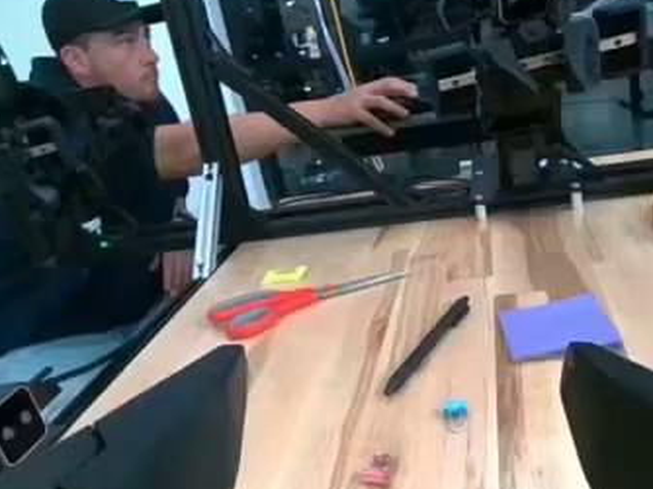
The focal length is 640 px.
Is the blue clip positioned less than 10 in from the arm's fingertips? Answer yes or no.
No
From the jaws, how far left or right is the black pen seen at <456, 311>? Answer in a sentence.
Centering the tool tip on the black pen seen at <456, 311> calls for a sideways translation of 2.8 in right.
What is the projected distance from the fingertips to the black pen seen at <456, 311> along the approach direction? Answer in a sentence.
Counting only the direction the gripper points, the black pen seen at <456, 311> is ahead of the jaw tips by 14.9 in.
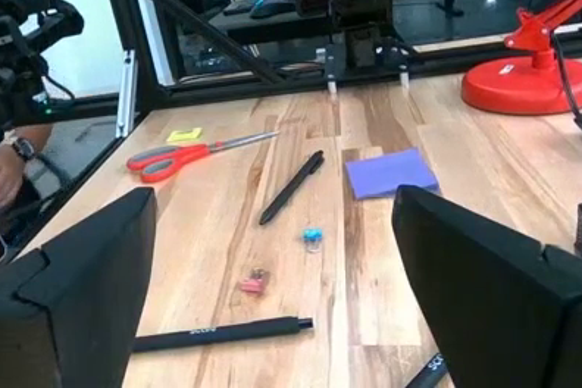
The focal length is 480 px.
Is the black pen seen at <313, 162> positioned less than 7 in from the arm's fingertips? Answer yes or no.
No
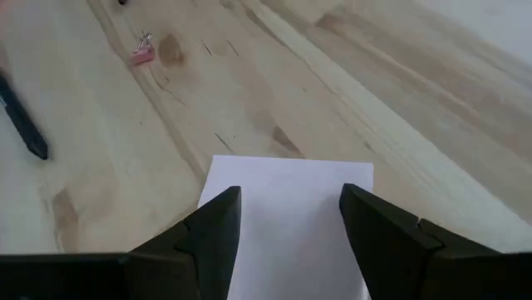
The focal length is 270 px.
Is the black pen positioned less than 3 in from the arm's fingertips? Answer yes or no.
No
